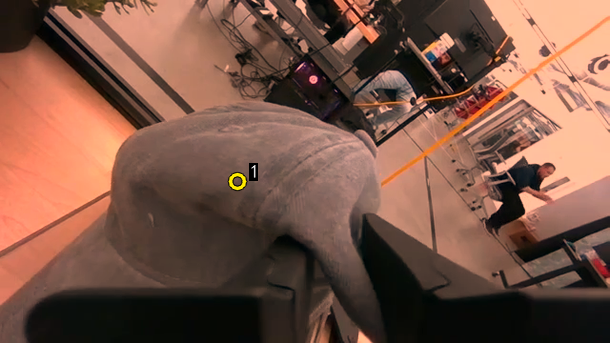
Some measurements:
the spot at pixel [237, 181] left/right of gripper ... left
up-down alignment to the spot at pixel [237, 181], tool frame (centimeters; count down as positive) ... -2.3
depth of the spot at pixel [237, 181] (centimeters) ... 8.8
